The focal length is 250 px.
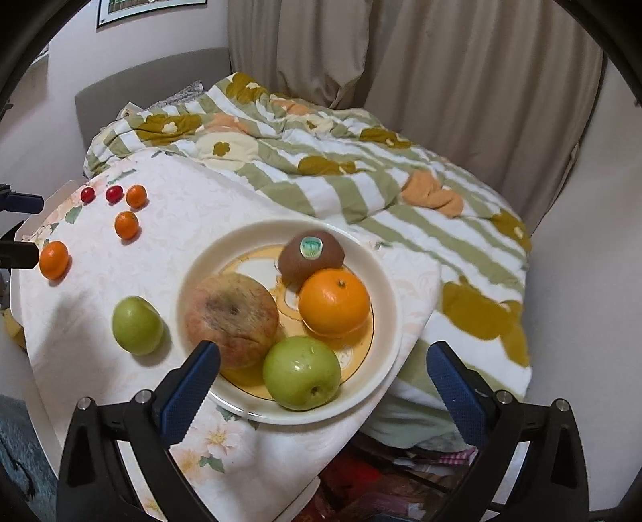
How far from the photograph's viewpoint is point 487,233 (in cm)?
64.2

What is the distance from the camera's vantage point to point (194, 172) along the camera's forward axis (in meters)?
0.35

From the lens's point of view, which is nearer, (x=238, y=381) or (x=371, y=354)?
(x=238, y=381)

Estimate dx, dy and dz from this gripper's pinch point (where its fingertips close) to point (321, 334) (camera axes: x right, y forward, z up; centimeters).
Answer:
(-0.2, 6.3, -1.1)

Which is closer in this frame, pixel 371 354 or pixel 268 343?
pixel 268 343

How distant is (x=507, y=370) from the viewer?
0.29 m

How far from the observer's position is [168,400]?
6.2 cm

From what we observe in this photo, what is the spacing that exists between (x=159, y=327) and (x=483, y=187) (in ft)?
3.83

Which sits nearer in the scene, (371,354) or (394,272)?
(371,354)

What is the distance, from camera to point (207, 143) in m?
0.73

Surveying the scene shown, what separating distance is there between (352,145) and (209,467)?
0.99m

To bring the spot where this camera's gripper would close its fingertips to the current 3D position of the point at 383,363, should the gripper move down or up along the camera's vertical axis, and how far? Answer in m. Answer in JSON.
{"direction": "down", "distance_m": 0.031}

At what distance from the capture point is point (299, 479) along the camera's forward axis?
13.3 centimetres

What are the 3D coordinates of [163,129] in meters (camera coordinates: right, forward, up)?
(-0.717, 0.796, 0.655)

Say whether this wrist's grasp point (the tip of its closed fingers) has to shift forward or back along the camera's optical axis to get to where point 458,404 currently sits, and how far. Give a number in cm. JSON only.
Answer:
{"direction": "back", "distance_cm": 5.6}

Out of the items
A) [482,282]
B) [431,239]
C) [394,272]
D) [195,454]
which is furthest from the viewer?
[431,239]

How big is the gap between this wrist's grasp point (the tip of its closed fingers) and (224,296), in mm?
74

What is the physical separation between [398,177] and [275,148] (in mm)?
423

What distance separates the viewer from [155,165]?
1.212 ft

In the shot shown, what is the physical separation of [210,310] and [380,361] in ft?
0.43

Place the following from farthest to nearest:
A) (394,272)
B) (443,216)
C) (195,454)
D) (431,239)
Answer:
(443,216) > (431,239) > (394,272) > (195,454)

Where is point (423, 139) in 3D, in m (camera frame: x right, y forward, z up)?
(0.533, 1.078, 0.710)

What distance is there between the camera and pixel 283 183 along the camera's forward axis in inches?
21.57

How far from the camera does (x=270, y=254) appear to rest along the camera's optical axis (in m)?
0.26

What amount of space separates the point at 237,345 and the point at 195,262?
10.8 centimetres

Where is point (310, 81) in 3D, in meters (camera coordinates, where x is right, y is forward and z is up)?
(-0.065, 1.061, 1.068)

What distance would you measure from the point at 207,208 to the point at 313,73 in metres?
1.25
